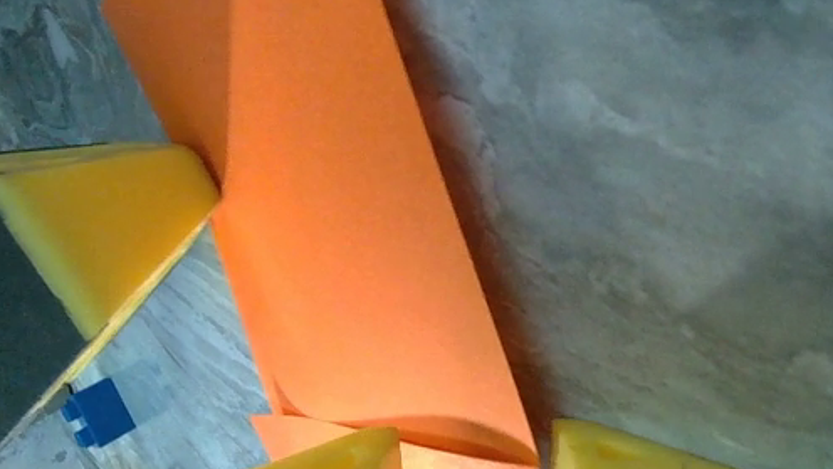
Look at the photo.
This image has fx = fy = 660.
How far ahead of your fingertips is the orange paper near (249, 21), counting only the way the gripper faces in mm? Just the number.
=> 42
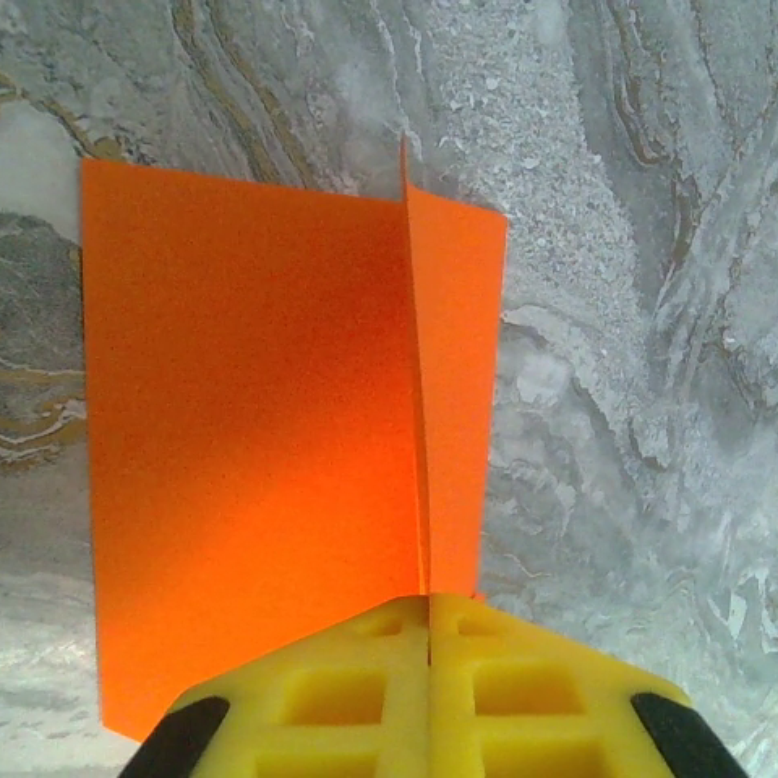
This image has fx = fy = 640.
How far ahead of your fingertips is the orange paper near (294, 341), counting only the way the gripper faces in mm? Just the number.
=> 44
